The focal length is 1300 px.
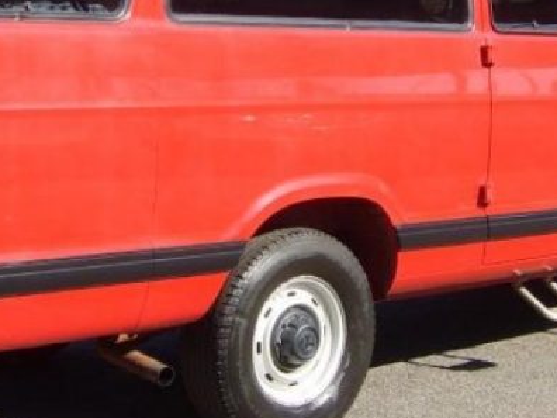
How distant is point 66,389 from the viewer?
5935 mm

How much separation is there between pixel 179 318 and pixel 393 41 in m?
1.45

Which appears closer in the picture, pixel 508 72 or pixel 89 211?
pixel 89 211

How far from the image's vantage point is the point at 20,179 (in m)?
4.14

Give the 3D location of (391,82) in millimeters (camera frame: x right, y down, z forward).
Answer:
(454, -507, 5210)

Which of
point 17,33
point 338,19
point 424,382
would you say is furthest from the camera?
point 424,382

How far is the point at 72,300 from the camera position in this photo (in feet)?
14.2

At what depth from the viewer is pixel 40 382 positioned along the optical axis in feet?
19.8

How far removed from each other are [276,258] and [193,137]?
2.00ft

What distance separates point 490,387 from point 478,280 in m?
0.54

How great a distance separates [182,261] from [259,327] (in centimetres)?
51

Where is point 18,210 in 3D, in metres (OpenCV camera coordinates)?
(-0.83, 0.00, 4.15)

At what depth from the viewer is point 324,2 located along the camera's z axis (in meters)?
5.06

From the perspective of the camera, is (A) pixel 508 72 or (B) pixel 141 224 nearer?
(B) pixel 141 224

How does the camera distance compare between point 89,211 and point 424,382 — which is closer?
point 89,211

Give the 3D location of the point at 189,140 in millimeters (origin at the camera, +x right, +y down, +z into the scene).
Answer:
(-314, -242, 4560)

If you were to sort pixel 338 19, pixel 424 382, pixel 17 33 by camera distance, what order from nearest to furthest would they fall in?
1. pixel 17 33
2. pixel 338 19
3. pixel 424 382

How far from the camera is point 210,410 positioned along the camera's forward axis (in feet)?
16.2

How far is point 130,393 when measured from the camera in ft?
19.2

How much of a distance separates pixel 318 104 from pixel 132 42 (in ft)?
2.81

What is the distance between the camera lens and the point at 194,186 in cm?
461

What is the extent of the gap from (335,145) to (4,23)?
1469mm

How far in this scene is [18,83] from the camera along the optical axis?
4.11 meters
